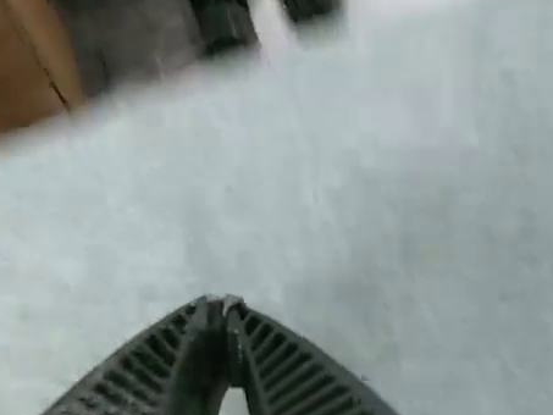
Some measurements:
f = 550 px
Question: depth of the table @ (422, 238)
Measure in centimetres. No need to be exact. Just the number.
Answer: 33

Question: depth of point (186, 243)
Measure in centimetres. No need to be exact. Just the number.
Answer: 35

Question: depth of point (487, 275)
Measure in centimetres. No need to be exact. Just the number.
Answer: 32

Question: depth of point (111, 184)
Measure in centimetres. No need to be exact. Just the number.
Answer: 38

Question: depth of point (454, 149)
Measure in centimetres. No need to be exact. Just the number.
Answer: 35

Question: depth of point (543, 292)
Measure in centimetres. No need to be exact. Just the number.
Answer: 31

